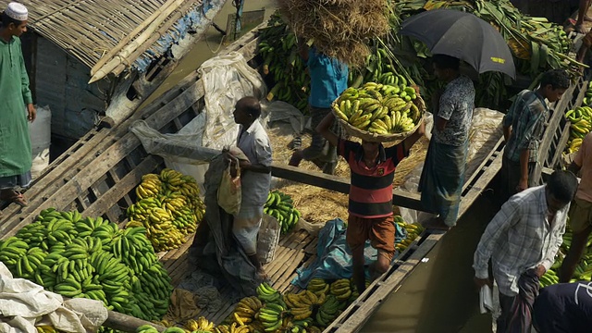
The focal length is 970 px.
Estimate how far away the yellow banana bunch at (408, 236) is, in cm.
745.3
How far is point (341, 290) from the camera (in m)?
6.92
